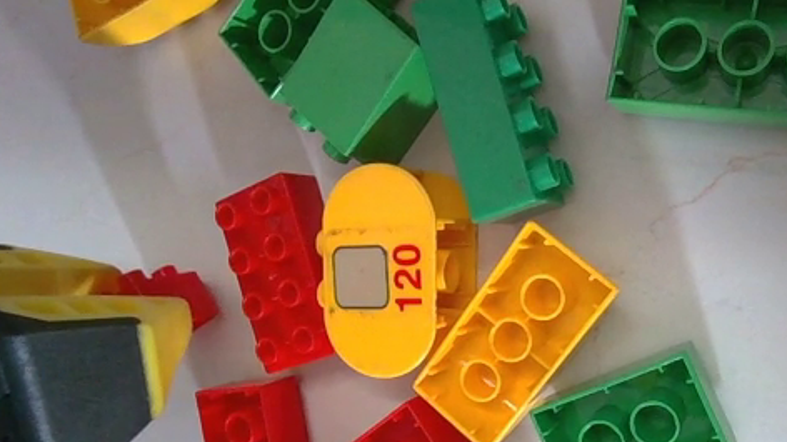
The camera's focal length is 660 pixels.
Query: If the green brick at 754,50 and the yellow brick at 542,297 traded places, would the green brick at 754,50 then be on the left or right of the yellow brick at 542,297 in the photo?
Result: Left.
Query: A box must be placed so both the green brick at 754,50 and the yellow brick at 542,297 are to its right in the image. Which one should it sit just beside, the green brick at 754,50 or the yellow brick at 542,297?
Result: The yellow brick.
